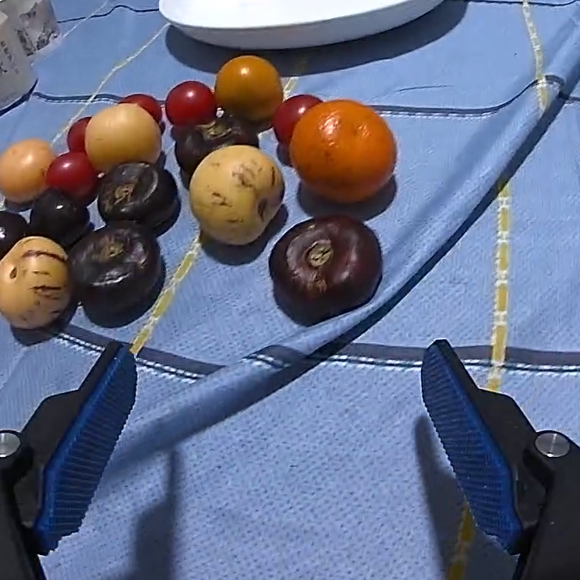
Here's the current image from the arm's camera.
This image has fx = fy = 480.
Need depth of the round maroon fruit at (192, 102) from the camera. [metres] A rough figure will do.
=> 0.26 m
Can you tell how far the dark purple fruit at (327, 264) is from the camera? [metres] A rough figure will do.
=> 0.17 m
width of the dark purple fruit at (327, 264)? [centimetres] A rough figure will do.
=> 4 cm
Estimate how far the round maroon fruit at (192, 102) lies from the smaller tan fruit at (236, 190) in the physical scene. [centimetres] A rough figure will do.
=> 10 cm
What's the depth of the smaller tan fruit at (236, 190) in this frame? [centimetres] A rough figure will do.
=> 19 cm
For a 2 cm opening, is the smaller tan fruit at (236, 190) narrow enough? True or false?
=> false
